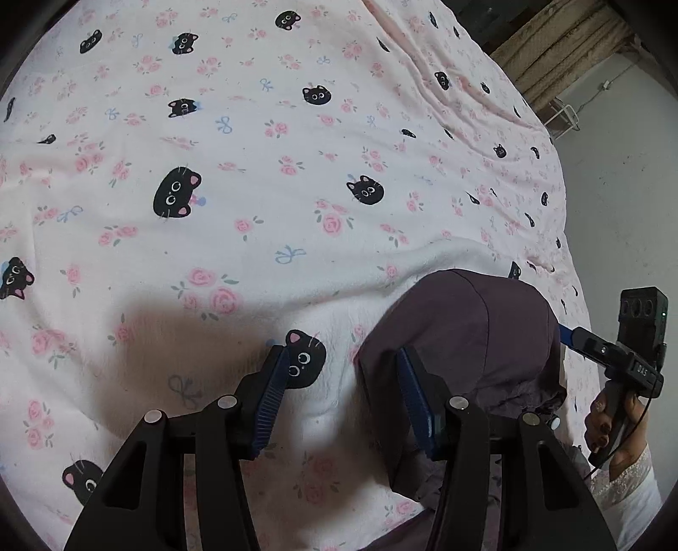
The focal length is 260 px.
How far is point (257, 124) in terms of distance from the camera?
171 millimetres

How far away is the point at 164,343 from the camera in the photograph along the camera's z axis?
90mm

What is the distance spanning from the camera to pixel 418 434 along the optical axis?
0.08 meters

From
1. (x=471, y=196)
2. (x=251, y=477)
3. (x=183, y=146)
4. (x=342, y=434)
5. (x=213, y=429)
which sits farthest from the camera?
(x=471, y=196)

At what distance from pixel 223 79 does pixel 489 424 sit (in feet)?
1.04

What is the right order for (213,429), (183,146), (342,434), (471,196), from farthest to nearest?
(471,196) → (183,146) → (342,434) → (213,429)

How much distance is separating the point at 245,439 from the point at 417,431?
0.06 metres

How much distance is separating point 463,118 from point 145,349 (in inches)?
19.81

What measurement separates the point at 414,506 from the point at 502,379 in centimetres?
10.2

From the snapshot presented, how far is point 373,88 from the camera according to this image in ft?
0.88

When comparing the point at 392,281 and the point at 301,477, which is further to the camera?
the point at 392,281

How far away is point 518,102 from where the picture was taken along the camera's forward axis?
38.8 cm

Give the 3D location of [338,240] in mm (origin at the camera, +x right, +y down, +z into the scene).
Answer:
(0, -27, 146)

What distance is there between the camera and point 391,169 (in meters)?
0.22

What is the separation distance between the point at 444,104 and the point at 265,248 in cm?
40.0

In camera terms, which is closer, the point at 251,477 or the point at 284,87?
the point at 251,477

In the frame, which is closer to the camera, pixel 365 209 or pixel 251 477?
pixel 251 477

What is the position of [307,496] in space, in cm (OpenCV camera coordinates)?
(-1.5, 9.6, 9.2)

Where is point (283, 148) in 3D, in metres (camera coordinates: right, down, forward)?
(-0.041, -0.104, 0.172)

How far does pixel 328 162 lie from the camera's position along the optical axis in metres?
0.19

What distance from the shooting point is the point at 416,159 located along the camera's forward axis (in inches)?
9.27

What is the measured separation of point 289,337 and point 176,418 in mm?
62

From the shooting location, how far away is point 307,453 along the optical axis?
3.95 inches
